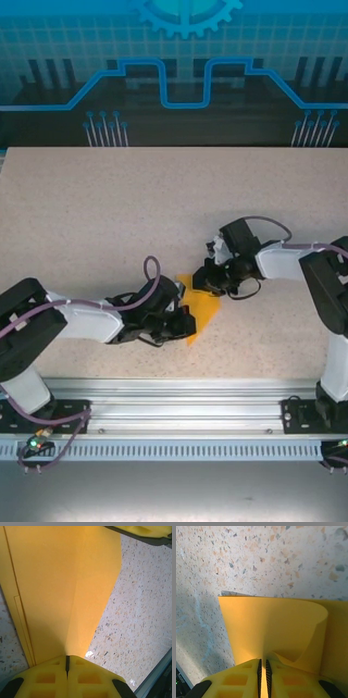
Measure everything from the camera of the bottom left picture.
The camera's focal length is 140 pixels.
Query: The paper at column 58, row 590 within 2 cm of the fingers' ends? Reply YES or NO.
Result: NO
